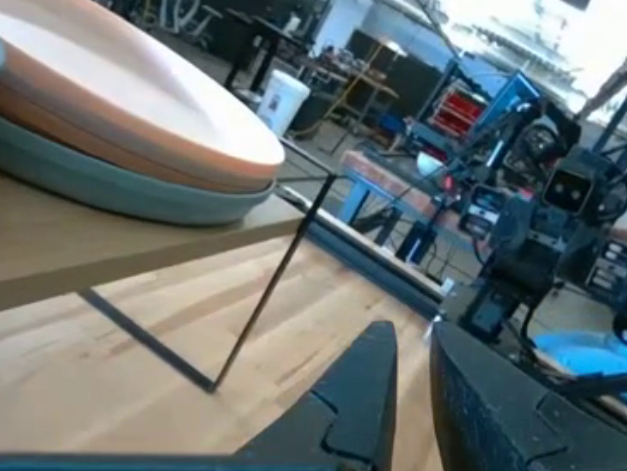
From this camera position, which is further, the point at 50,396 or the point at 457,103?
the point at 457,103

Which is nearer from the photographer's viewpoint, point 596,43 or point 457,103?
point 457,103

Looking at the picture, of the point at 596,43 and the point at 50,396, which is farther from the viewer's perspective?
the point at 596,43

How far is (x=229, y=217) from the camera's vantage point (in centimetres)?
26.2

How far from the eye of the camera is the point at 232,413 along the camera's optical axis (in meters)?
0.389

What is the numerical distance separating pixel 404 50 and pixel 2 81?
4.874 metres

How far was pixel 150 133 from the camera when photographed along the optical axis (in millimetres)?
205

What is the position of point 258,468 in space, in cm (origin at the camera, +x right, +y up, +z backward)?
(-0.3, -1.5, -3.5)

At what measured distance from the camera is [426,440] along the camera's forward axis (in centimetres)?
47.2

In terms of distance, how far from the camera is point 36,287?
173 mm

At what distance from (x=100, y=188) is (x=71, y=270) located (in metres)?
0.041

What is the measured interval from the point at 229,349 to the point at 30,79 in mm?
306

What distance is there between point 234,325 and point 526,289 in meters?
0.408

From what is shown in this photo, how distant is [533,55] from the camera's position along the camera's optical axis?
176.39 inches

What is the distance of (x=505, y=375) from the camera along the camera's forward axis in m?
0.077

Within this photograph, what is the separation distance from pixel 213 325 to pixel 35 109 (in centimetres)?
31.0

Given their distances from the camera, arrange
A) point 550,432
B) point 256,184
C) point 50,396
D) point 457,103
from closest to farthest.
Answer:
1. point 550,432
2. point 256,184
3. point 50,396
4. point 457,103

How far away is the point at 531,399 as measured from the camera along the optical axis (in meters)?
0.069

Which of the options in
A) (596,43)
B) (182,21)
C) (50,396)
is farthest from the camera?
(182,21)

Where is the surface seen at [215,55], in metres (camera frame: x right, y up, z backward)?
(-0.854, 1.588, -5.074)

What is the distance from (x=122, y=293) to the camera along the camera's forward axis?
458 mm

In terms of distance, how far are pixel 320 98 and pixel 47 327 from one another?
4.983 m

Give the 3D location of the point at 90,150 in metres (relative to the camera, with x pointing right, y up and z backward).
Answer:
(-0.077, 0.030, -0.203)
